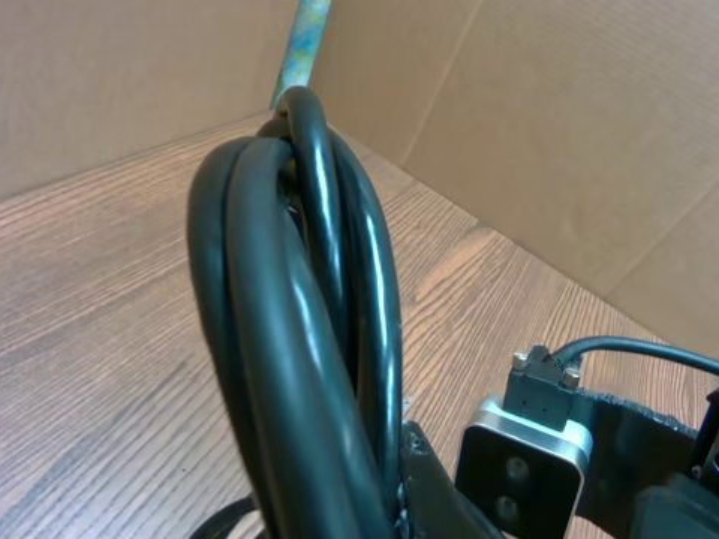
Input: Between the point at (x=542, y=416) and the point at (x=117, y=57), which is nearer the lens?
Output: the point at (x=542, y=416)
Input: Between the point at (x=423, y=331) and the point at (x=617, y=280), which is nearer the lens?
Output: the point at (x=423, y=331)
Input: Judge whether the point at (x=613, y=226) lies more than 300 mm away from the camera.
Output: yes
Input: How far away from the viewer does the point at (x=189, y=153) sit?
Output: 644 mm
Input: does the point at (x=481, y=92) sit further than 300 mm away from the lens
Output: yes
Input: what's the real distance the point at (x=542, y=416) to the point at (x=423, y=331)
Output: 392 mm
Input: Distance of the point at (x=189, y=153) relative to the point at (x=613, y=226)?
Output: 583 mm
